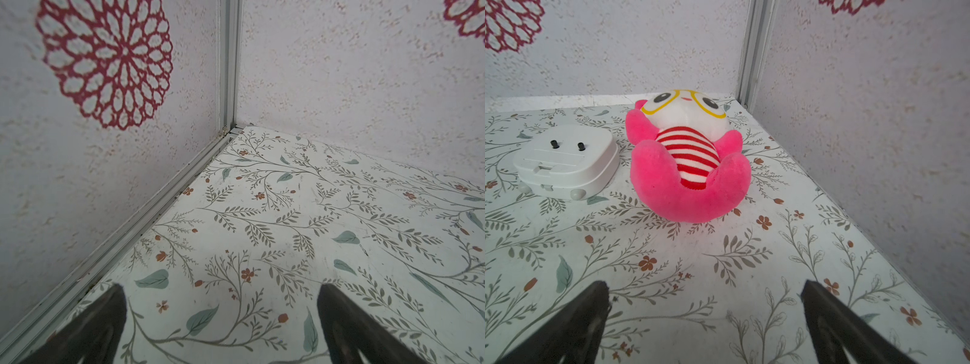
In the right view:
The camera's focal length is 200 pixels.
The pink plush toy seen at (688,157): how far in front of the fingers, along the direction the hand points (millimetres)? Estimated 117 mm.
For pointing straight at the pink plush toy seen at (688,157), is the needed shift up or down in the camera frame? The answer is up.
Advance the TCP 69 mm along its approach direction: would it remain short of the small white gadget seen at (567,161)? yes
